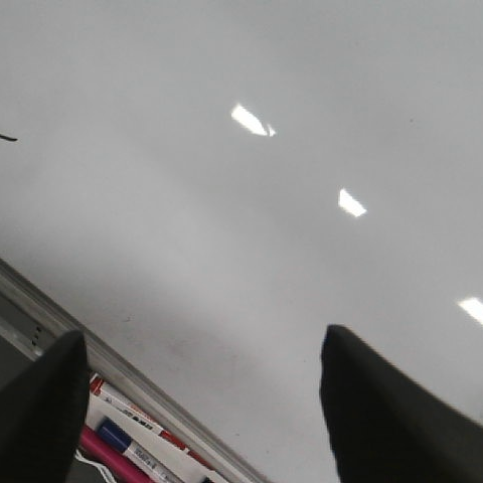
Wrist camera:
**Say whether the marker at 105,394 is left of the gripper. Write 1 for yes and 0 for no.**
1

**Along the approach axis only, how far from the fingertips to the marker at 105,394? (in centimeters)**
28.7 cm

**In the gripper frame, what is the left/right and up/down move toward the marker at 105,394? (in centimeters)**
9.7 cm to the left, 23.9 cm down

